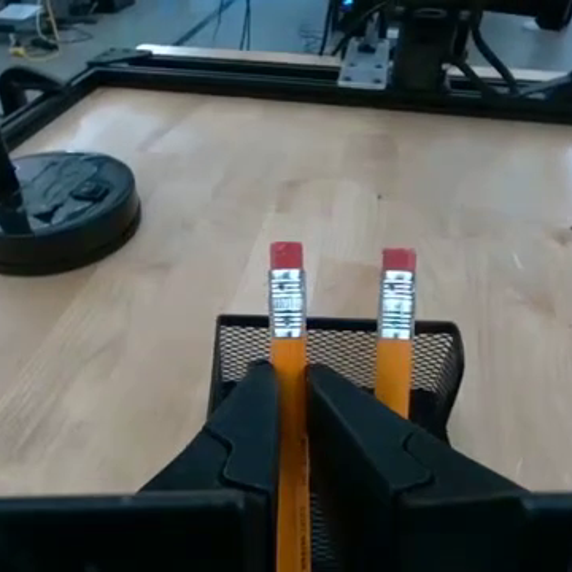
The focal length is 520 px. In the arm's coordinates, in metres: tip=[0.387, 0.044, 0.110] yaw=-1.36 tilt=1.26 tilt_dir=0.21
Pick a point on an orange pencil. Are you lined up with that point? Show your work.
Orange pencil: pixel (286, 353)
Going straight down, the gripper lands at: (288, 380)
Error right in the picture ~ -0.001 m
Error up in the picture ~ 0.003 m
Picture right, in the arm's axes = (cos(yaw), sin(yaw)) = (cos(-1.36), sin(-1.36)) = (0.209, -0.978)
Picture up, in the arm's axes = (-sin(yaw), cos(yaw)) = (0.978, 0.209)
Move = error right * picture right + error up * picture up = -0.001 * (0.209, -0.978) + 0.003 * (0.978, 0.209) = (0.003, 0.002) m
New position = tip + move = (0.387, 0.044) + (0.003, 0.002) = (0.390, 0.046) m
Length of the move = sqrt(0.003**2 + 0.002**2) = 0.004 m
Lined up (within 0.02 m)? 0.004 < 0.02, so yes
